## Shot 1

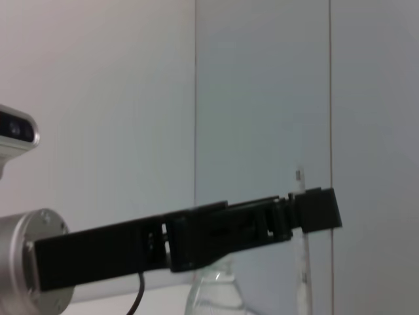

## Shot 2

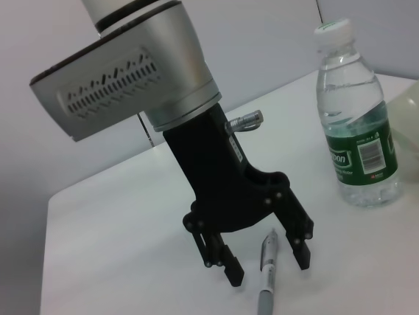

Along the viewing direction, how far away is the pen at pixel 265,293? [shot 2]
It's roughly 36.9 centimeters from the lens.
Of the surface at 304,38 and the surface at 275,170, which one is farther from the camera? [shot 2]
The surface at 304,38, I'd say.
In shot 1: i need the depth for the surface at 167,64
Estimated at 85.9 centimeters.
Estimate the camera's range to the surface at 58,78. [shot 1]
I'd say 74.0 centimeters.
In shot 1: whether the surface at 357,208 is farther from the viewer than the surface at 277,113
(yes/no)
No
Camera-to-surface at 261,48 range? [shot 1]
Roughly 69.9 centimeters from the viewpoint.
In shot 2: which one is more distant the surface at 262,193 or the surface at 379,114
My answer is the surface at 379,114.
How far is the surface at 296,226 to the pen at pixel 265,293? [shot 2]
Just about 6.6 centimeters.
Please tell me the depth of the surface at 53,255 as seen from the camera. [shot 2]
About 60.6 centimeters from the camera.
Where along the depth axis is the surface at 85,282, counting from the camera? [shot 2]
The camera is 51.3 centimeters from the surface at 85,282.
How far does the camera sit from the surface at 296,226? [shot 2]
It's about 35.0 centimeters away.
